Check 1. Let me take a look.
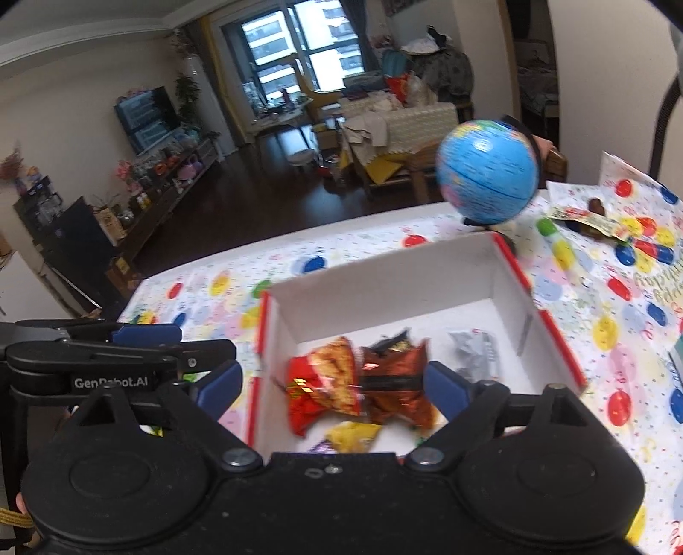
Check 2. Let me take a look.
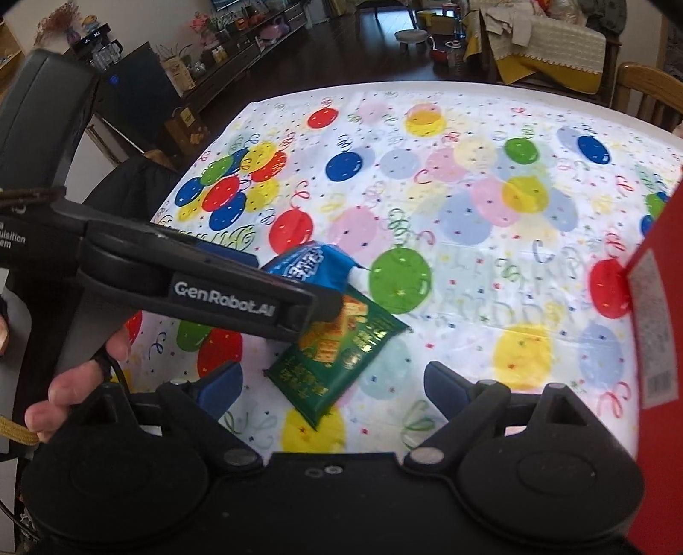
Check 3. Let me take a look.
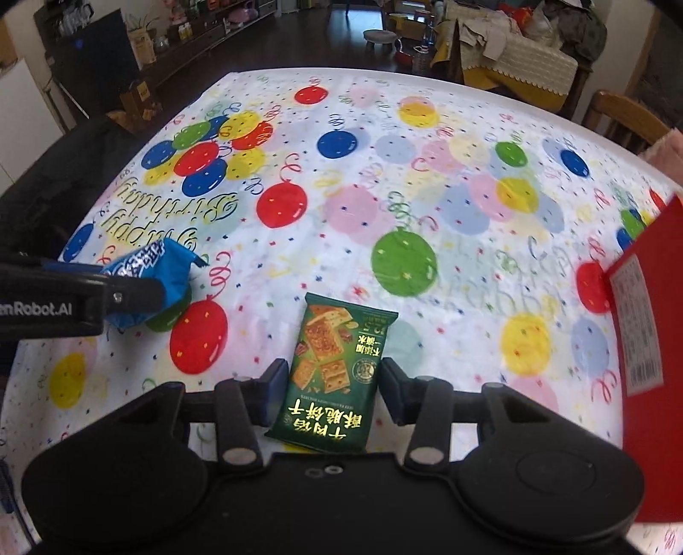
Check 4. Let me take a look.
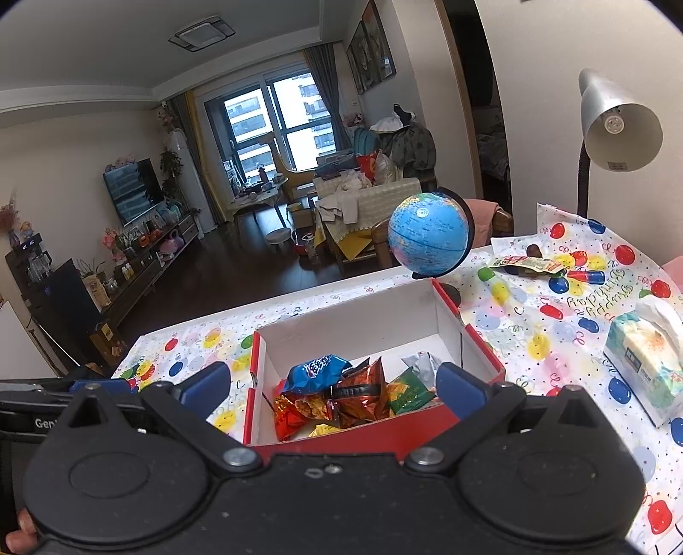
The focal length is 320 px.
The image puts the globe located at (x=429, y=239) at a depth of 47 centimetres.
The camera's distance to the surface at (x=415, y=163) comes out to 200 centimetres.
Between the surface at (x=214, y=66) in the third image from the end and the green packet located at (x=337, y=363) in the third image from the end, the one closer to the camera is the green packet located at (x=337, y=363) in the third image from the end.
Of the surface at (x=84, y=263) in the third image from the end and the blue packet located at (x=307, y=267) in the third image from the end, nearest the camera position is the surface at (x=84, y=263) in the third image from the end.
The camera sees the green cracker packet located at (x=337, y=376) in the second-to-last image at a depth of 14 centimetres.
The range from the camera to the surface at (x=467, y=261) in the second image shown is 22 centimetres.
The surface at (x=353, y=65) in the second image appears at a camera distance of 210 centimetres.
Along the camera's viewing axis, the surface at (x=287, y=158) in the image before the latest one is 27 centimetres out.
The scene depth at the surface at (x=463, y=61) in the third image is 131 centimetres.
